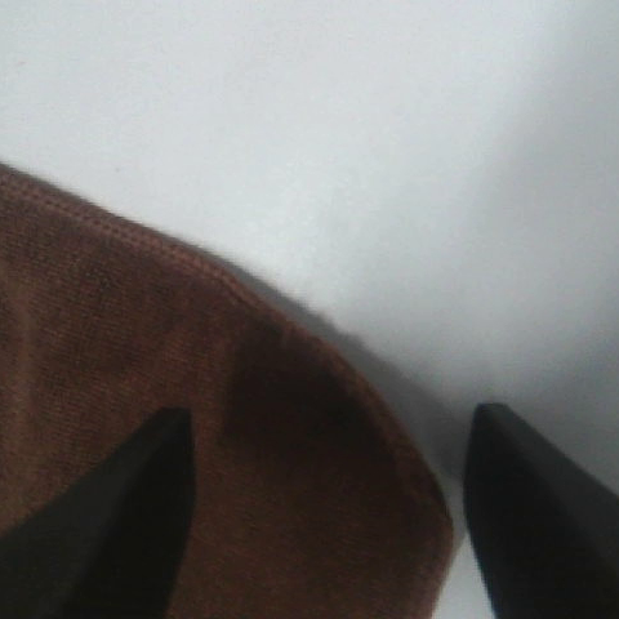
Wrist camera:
Query: What move in the plane normal to the approach direction makes the tool tip face the cloth at (x=108, y=361) head-on, in inches? No need to be exact. Leave out the unit. Count right and up as positive.
Result: (-2, 0)
Query: please estimate depth for the cloth at (x=108, y=361)
(Unit: inches) No need to be exact. Leave out the unit.
Result: 6
